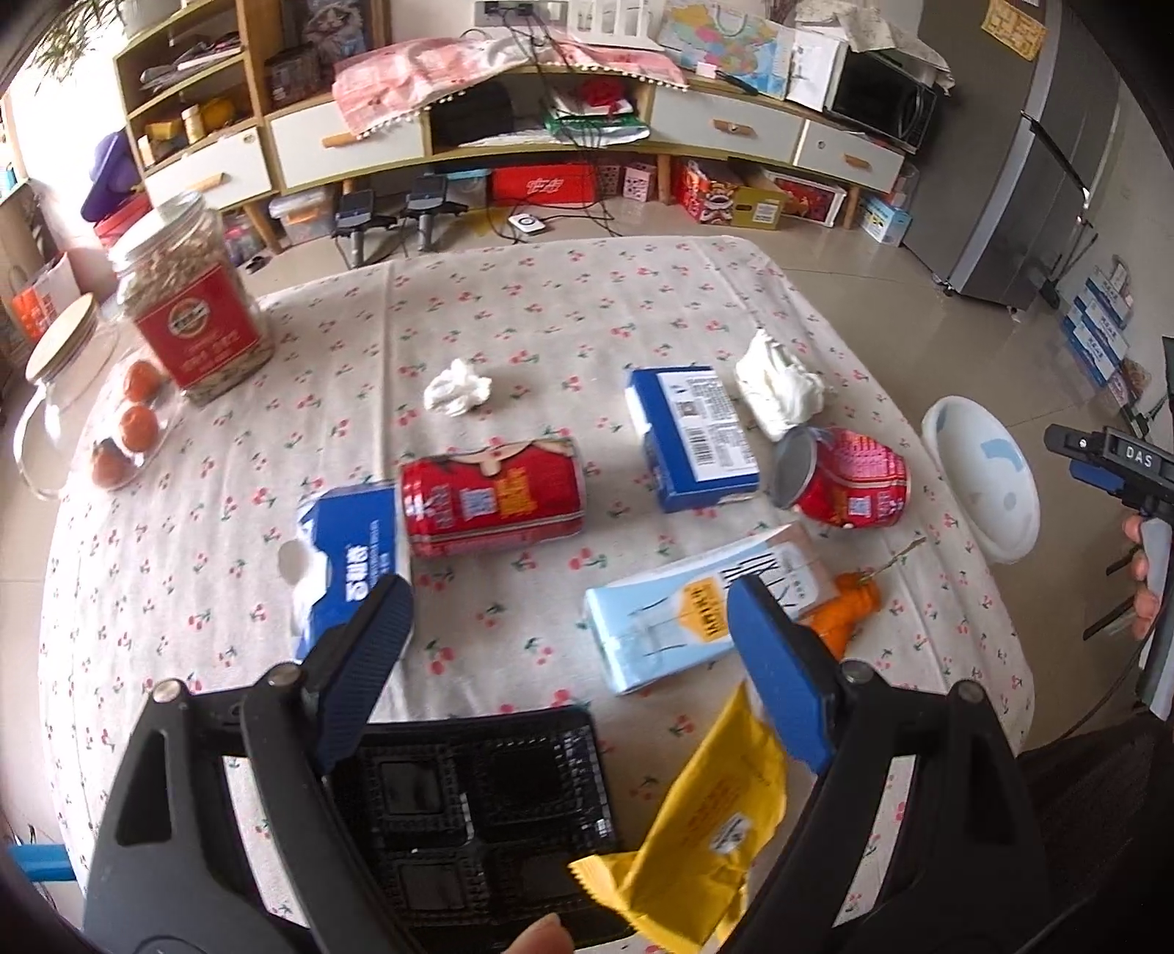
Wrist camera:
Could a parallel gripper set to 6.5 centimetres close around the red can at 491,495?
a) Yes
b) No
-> a
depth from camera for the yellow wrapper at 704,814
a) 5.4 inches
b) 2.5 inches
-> a
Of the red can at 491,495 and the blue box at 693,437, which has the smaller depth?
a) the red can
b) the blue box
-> a
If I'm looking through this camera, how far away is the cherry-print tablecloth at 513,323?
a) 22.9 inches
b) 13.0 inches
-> b
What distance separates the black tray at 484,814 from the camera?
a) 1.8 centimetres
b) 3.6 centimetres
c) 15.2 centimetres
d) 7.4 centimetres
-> c
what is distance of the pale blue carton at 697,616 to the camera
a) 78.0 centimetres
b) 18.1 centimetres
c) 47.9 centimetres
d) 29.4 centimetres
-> b
